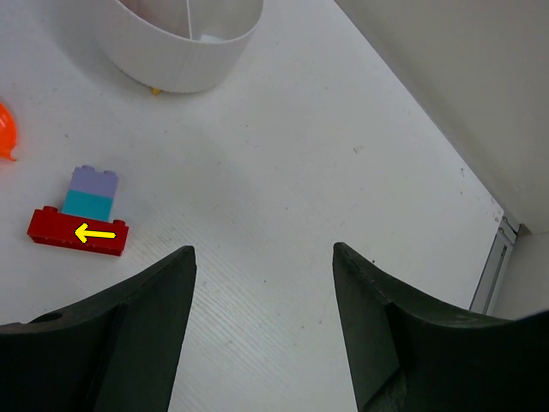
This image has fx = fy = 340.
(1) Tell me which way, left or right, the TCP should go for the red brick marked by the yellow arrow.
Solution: left
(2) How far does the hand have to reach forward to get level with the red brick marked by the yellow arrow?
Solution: 6.5 centimetres
